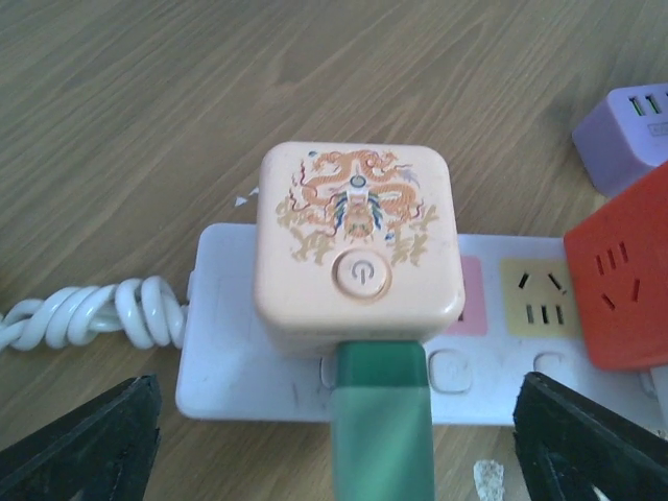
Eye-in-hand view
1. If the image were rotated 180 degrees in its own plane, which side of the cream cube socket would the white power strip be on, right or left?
right
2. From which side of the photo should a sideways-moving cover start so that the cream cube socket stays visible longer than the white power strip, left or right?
left
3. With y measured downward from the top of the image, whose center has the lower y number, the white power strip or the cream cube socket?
the cream cube socket
